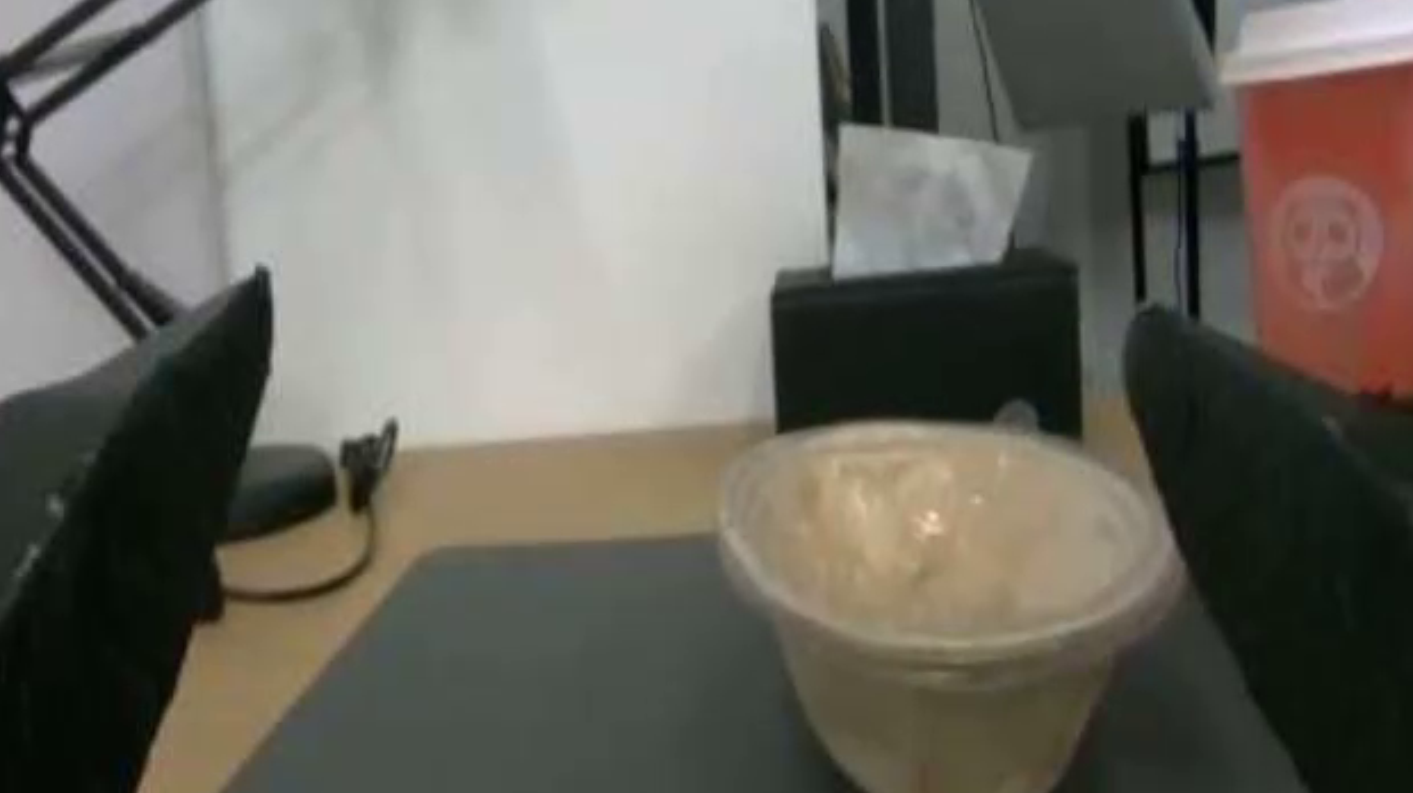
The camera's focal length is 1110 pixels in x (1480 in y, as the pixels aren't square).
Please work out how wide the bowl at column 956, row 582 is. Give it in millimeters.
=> 152 mm
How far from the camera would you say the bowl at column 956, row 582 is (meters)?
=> 0.446 m
